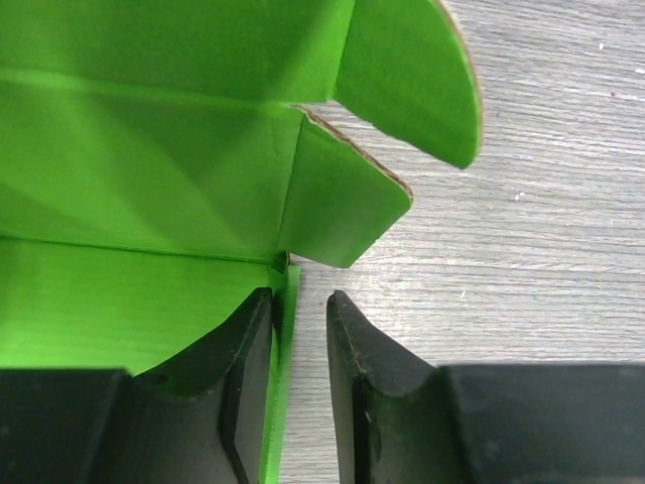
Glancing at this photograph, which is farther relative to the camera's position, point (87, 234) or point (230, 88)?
point (87, 234)

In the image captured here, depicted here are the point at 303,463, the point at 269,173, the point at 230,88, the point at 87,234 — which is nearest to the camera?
the point at 230,88

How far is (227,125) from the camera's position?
92mm

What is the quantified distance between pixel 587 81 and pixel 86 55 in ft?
0.632

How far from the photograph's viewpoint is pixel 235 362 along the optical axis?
8.4 centimetres

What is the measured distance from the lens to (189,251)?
0.157 meters

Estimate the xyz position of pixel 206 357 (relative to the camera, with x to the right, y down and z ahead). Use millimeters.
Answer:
(-23, 23, 86)

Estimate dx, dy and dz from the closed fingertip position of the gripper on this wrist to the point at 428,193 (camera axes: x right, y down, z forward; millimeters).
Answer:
(52, -40, 29)

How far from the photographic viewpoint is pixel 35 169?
109mm

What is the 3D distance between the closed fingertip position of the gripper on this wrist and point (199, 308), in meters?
0.041

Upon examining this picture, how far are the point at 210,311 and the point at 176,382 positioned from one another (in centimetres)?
9.5

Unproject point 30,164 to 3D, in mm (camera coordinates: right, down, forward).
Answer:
(-74, -20, 107)

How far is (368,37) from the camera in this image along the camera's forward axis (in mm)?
76

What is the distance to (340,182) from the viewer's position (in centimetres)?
10.9

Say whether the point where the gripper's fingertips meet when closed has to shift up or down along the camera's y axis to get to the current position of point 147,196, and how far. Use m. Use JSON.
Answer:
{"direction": "up", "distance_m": 0.033}

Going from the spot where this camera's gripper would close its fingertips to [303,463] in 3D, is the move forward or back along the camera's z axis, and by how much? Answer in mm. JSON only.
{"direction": "forward", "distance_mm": 30}

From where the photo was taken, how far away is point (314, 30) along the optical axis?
0.073 m

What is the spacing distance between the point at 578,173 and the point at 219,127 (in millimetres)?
165

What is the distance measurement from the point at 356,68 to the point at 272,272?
9.8 cm

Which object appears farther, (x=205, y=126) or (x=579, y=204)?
(x=579, y=204)

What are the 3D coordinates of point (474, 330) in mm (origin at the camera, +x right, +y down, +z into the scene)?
(65, 38, 189)

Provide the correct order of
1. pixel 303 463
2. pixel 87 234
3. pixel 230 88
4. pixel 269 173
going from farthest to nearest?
pixel 303 463, pixel 87 234, pixel 269 173, pixel 230 88

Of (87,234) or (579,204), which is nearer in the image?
(87,234)

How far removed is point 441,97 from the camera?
8.2 cm

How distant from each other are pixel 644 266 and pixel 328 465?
168 mm

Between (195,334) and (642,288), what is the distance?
0.200 meters

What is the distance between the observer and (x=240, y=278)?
164mm
